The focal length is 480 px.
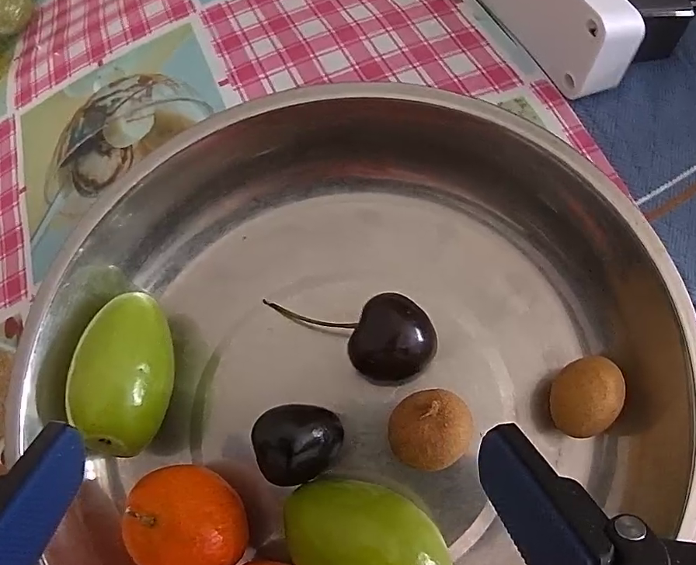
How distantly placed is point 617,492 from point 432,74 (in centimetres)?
18.7

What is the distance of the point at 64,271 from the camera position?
0.149m

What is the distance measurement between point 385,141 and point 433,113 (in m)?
0.021

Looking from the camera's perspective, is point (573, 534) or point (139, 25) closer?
point (573, 534)

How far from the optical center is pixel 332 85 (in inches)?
6.40

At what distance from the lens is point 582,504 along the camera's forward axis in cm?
7.6

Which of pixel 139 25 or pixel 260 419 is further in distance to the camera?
pixel 139 25

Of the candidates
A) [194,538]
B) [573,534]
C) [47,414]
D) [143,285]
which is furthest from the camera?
[143,285]

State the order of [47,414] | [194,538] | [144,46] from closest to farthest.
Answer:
[194,538]
[47,414]
[144,46]

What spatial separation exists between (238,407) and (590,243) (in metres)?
0.137

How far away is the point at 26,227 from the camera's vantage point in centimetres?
19.7

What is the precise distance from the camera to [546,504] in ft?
0.259

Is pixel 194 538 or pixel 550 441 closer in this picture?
pixel 194 538

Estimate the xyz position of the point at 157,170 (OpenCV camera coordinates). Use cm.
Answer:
(-6.8, -4.1, 15.8)

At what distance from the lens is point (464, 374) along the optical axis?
0.527 ft

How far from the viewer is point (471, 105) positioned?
155 mm

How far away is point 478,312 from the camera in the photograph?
166 mm

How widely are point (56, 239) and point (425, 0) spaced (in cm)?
22.2

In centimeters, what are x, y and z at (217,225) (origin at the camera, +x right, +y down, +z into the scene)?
(-5.0, -2.2, 17.9)

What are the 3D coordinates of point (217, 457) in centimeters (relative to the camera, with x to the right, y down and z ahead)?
(-4.5, 6.3, 15.8)

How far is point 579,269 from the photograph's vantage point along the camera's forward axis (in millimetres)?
157

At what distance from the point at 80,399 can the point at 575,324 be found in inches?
6.76

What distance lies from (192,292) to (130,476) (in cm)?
7.5
